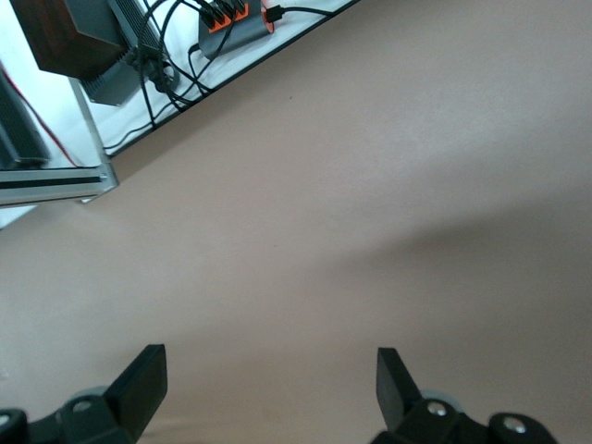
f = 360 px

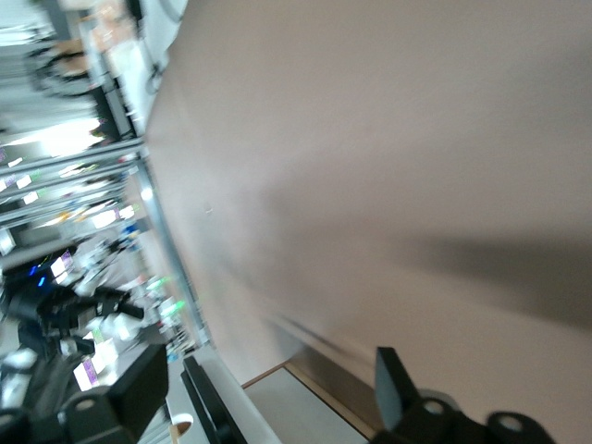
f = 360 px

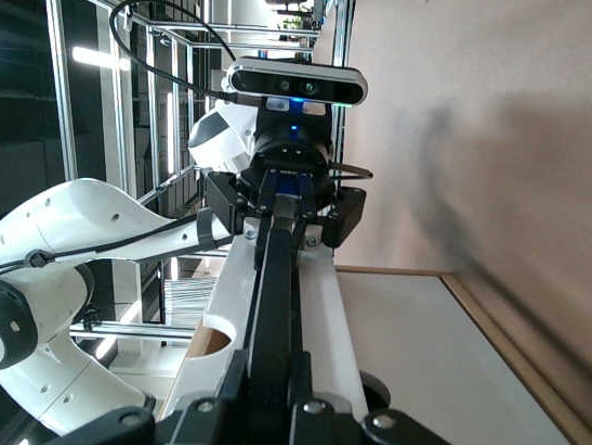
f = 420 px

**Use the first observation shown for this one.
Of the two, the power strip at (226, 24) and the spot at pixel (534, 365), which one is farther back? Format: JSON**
{"answer": "power strip at (226, 24)"}

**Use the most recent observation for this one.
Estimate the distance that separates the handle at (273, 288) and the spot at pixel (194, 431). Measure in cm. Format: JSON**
{"answer_cm": 8.0}

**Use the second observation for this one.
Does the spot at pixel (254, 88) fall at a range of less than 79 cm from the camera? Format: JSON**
{"answer": true}

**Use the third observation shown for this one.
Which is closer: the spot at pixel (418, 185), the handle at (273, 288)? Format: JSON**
{"answer": "handle at (273, 288)"}

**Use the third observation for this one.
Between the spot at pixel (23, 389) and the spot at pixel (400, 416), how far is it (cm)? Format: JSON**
{"answer_cm": 59.7}

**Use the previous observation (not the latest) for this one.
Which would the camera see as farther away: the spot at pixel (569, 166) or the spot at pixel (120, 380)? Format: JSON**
{"answer": "spot at pixel (569, 166)"}

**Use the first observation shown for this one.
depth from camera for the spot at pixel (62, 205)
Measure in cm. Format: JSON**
{"answer_cm": 65.6}

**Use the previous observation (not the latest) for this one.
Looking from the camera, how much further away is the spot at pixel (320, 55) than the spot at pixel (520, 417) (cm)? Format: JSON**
{"answer_cm": 18.0}

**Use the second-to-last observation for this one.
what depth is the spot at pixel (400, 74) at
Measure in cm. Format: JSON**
{"answer_cm": 21.8}

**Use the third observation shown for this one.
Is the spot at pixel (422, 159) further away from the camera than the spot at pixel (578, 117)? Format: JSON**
{"answer": true}

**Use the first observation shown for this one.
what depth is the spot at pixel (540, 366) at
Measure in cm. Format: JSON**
{"answer_cm": 38.2}

